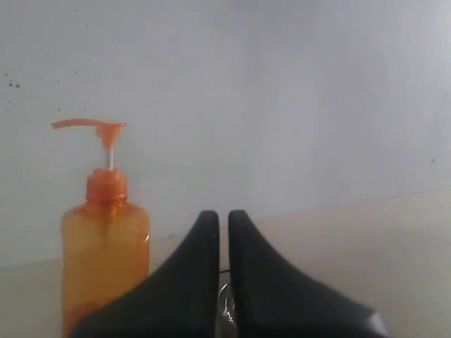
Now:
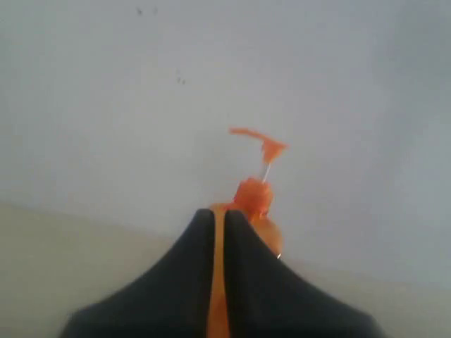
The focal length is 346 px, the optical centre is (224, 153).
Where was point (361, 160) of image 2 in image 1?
[225, 118]
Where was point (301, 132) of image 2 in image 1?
[162, 107]
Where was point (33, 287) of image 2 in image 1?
out of view
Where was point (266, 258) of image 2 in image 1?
on the gripper
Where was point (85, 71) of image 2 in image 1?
out of view
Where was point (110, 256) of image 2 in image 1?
out of view
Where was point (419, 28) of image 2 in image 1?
out of view
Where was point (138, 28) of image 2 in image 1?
out of view
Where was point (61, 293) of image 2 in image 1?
out of view
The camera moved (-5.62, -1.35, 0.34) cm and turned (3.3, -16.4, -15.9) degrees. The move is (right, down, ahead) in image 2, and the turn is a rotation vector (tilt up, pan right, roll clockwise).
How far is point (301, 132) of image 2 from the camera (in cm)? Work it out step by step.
Match in image 1: (162, 107)
Lens distortion: small
With the camera's turn undone = (162, 107) rotated by (-3.3, 16.4, 15.9) degrees = (273, 126)
Shift in x = 273 - 301 = -28 px
Pixels from centre = 273 - 224 = 49 px
Depth = (focal length * move right - pixels from centre * move ahead) / shift = (346 * (-5.62) - 49 * 0.34) / (-28) = (-1944.52 - 16.66) / (-28) = -1961.18 / (-28) = 70.0 cm
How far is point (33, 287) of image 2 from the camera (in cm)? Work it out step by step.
Match in image 1: out of view, so can't triangulate
Depth by eye ~ 43.9 cm
